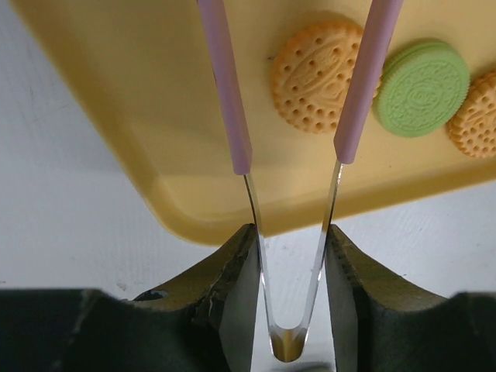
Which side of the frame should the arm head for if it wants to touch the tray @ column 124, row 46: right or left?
left

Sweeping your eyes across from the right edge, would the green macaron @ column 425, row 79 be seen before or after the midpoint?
before

